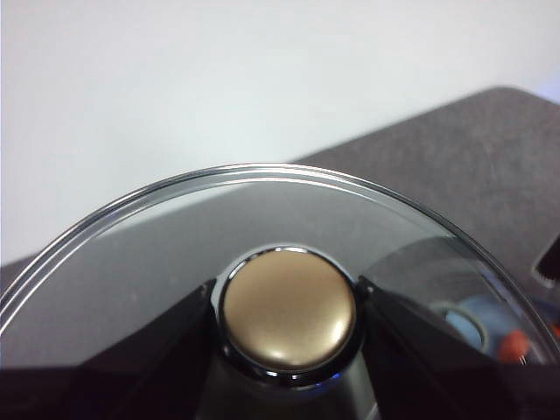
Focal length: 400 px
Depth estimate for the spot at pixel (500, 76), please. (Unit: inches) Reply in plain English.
The estimated depth of the spot at pixel (500, 76) from the camera is 41.7 inches.
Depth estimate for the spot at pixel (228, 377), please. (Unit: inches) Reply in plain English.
The estimated depth of the spot at pixel (228, 377) from the camera is 4.5 inches.
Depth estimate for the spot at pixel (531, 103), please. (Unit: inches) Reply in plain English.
The estimated depth of the spot at pixel (531, 103) from the camera is 39.7 inches.
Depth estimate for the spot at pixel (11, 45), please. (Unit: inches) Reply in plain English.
The estimated depth of the spot at pixel (11, 45) from the camera is 21.7 inches.
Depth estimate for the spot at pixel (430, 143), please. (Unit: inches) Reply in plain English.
The estimated depth of the spot at pixel (430, 143) from the camera is 35.8 inches.
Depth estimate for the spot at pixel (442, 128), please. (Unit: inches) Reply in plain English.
The estimated depth of the spot at pixel (442, 128) from the camera is 37.7 inches.
